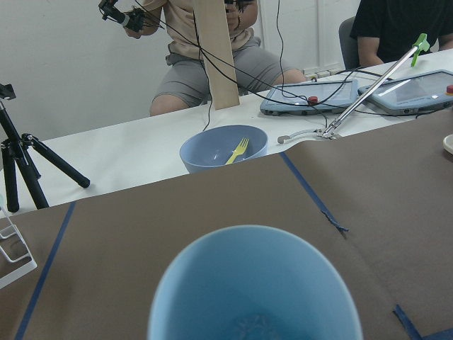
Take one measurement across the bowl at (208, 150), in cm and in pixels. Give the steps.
Physical size ≈ 19.4 cm
Edge pixels: (180, 156), (266, 134)
Size in pixels = sqrt((266 - 180)^2 + (156 - 134)^2) = 89 px
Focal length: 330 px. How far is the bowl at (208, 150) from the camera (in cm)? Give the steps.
Depth = focal length * physical size / size in pixels = 330 * 19.4 / 89 = 71.9 cm
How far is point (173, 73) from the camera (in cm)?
138.8
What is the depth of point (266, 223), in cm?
46.7
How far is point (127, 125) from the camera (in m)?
1.187
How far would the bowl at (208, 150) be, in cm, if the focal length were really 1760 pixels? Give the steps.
Depth = focal length * physical size / size in pixels = 1760 * 19.4 / 89 = 383.6 cm
